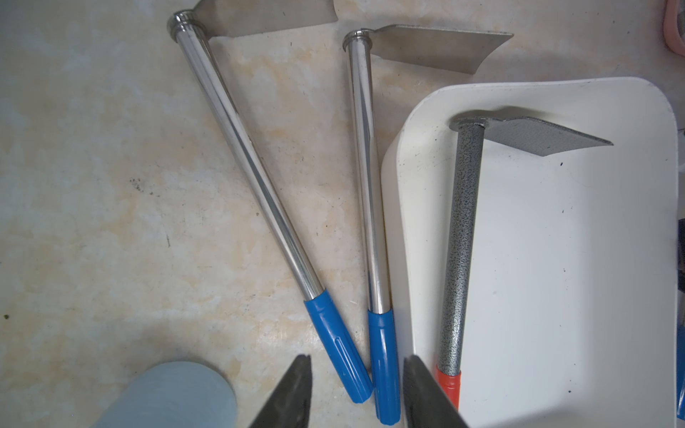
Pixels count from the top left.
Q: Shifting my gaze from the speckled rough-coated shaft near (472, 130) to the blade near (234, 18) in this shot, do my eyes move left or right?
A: left
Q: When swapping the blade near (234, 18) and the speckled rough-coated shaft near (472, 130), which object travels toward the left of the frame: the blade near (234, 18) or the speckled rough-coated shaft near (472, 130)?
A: the speckled rough-coated shaft
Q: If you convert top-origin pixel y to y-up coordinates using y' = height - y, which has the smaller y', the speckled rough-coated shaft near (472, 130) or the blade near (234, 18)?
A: the speckled rough-coated shaft
